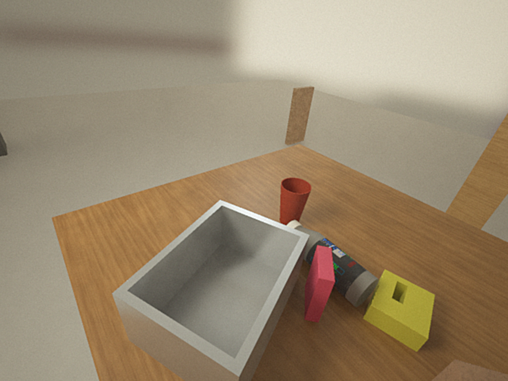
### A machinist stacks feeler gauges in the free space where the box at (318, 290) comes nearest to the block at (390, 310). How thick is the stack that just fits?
roughly 56 mm

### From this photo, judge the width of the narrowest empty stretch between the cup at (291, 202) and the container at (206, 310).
roughly 85 mm

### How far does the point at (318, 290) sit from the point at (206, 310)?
roughly 132 mm

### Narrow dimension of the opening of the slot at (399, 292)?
roughly 13 mm

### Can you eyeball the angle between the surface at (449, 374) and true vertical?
roughly 0 degrees

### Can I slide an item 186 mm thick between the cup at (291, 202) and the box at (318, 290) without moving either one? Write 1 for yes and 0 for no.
0

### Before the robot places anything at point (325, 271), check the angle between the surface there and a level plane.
roughly 0 degrees

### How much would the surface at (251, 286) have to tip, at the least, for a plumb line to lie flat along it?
roughly 90 degrees

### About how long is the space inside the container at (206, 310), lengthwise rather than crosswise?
roughly 155 mm

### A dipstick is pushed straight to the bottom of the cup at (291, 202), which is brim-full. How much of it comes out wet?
roughly 73 mm

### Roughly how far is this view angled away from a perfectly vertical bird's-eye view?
roughly 57 degrees

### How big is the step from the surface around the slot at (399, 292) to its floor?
roughly 24 mm

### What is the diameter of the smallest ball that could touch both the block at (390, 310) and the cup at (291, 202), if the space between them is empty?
roughly 147 mm

